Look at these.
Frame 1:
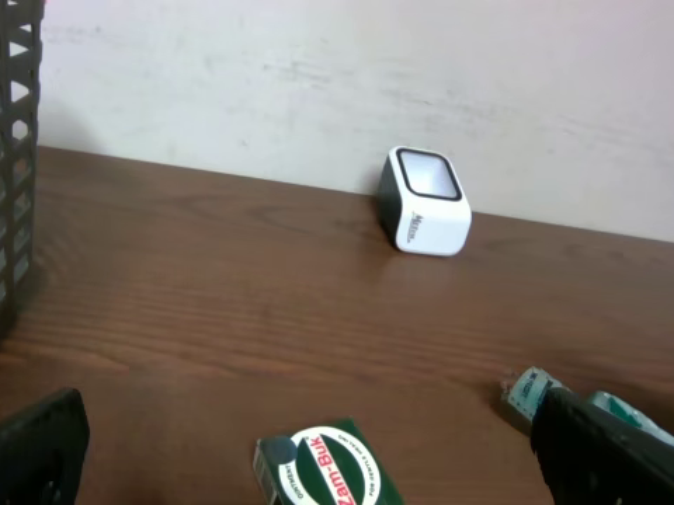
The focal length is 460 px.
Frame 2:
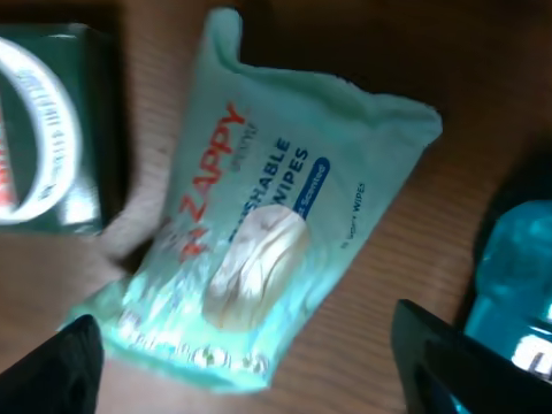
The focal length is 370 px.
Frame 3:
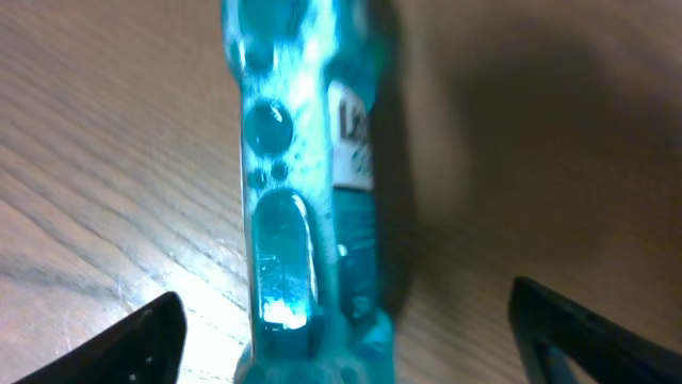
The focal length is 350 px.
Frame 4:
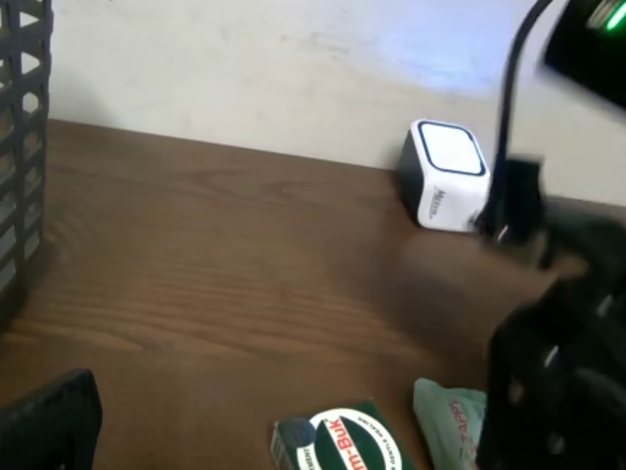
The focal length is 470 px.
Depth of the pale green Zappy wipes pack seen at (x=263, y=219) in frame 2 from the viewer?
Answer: 10.6cm
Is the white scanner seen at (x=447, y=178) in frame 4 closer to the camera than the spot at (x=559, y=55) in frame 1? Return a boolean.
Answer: true
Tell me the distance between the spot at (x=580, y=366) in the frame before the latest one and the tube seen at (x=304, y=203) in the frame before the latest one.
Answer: 6.8cm
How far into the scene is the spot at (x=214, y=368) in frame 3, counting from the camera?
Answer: 13.9cm
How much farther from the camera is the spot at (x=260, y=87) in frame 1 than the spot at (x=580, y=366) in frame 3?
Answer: 46.5cm
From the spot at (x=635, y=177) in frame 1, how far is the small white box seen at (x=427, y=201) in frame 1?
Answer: 39.5cm
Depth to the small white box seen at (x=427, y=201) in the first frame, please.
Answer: 50.2cm
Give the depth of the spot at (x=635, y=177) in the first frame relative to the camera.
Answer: 69.2cm
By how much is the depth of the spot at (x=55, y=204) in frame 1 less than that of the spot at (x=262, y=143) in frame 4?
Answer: 16.8cm
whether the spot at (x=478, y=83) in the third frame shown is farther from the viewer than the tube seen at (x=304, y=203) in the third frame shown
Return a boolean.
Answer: true
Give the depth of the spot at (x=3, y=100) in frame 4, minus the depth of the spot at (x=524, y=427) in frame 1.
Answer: -12.9cm
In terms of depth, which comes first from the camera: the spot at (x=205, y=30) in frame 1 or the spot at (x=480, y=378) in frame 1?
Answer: the spot at (x=480, y=378) in frame 1
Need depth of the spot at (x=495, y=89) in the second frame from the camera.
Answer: 13.0cm
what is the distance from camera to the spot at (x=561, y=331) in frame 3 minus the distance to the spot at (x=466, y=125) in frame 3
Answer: -6.9cm
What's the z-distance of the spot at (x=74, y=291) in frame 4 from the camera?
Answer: 33.1cm
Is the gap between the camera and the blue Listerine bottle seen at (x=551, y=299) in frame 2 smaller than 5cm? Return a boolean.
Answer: false
